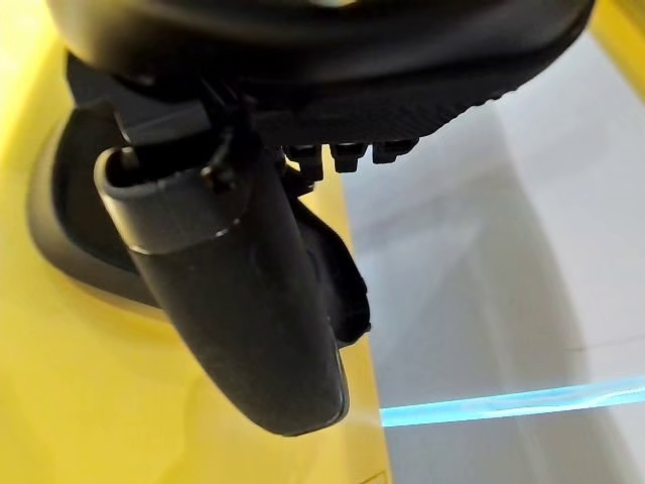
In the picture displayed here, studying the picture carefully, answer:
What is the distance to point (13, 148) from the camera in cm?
15.0

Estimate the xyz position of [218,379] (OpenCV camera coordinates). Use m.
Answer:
(-0.027, 0.034, 0.081)

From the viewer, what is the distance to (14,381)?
125mm

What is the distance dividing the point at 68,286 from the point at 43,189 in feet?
0.159

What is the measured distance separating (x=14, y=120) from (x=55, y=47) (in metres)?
0.064

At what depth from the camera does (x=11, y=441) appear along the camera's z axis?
11.7 centimetres

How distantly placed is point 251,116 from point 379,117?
0.024m

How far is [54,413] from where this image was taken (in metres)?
0.132

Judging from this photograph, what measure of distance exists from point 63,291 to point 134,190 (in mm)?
145

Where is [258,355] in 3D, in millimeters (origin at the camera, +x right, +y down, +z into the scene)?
(-16, 26, 76)

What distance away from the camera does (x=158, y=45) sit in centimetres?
4.2

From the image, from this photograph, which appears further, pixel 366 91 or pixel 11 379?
pixel 11 379

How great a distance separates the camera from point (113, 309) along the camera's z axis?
0.166 meters

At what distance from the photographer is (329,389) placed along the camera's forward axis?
0.306ft

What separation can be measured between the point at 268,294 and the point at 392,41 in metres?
0.048

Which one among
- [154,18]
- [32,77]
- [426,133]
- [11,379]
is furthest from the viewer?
[32,77]

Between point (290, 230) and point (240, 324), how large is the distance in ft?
0.079

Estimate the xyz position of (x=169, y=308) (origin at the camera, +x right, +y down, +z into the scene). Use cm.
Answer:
(-3.2, 1.2, 6.4)

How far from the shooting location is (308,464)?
247 millimetres

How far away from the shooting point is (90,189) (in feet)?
0.498

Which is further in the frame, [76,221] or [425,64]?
[76,221]

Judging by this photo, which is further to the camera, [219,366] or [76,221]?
[76,221]

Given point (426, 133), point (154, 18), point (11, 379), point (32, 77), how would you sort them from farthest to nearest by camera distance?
point (32, 77)
point (11, 379)
point (426, 133)
point (154, 18)
